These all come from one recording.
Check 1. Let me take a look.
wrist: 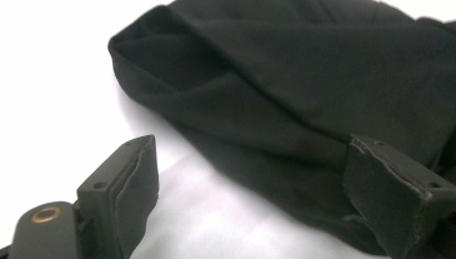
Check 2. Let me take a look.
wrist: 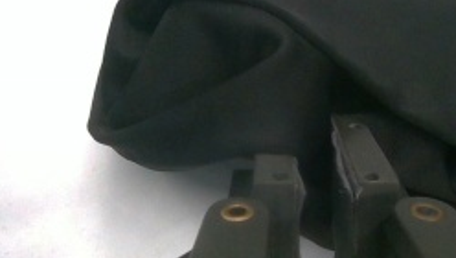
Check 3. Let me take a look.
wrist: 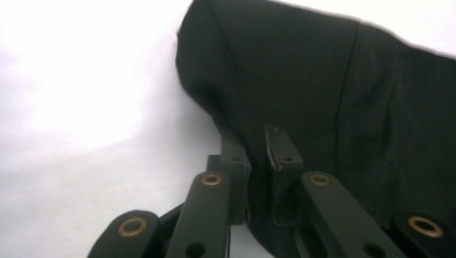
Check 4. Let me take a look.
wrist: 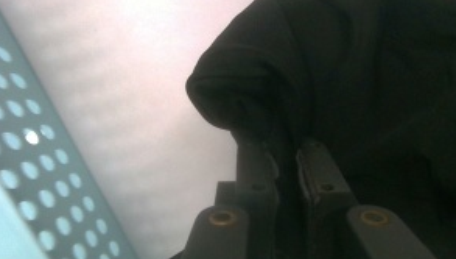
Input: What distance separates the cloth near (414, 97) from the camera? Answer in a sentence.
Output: The camera is separated from the cloth near (414, 97) by 7.1 inches.
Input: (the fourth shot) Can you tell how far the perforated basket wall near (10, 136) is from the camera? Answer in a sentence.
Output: The perforated basket wall near (10, 136) is at a depth of 5.9 inches.
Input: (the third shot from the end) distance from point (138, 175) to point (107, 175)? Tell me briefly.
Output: Straight-line distance, point (138, 175) to point (107, 175): 0.4 inches.
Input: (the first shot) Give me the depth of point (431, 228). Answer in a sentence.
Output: The scene depth at point (431, 228) is 2.7 inches.
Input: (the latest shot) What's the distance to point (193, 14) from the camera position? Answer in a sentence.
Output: From where the picture was taken, point (193, 14) is about 8.0 inches away.
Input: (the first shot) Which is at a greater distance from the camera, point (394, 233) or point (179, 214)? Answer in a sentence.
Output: Checking point (394, 233) against point (179, 214), the farther from the camera turns out to be point (179, 214).
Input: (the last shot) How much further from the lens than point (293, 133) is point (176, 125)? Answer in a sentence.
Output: Behind point (293, 133), at a greater camera distance, sits point (176, 125), by 3.6 inches.
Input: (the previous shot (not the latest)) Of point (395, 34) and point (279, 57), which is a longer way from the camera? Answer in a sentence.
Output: Between point (395, 34) and point (279, 57), the one lying at greater depth is point (395, 34).
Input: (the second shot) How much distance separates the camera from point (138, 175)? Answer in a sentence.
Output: The range from the camera to point (138, 175) is 5.4 inches.
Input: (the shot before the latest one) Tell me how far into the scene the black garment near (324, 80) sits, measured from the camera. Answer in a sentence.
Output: The black garment near (324, 80) is at a depth of 7.0 inches.
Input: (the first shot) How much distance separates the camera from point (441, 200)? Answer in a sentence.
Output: Point (441, 200) has a depth from the camera of 2.6 inches.
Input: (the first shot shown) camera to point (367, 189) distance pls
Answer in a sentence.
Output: The distance between the lens and point (367, 189) is 3.4 inches.
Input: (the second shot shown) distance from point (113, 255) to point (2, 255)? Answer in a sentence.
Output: The actual distance between point (113, 255) and point (2, 255) is close to 1.2 inches.
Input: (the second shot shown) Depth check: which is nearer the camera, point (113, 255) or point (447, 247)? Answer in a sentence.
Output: Between point (113, 255) and point (447, 247), the lens is nearest to point (447, 247).
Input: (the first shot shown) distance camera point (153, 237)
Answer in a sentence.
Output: Point (153, 237) sits 4.8 inches from the camera.
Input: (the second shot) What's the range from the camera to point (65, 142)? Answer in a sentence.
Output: By my estimate, point (65, 142) is 5.5 inches from the camera.
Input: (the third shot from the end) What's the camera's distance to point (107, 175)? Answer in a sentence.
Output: From the lens, point (107, 175) is about 5.4 inches away.
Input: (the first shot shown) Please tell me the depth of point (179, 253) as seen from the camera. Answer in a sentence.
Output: Point (179, 253) is at a depth of 4.8 inches.
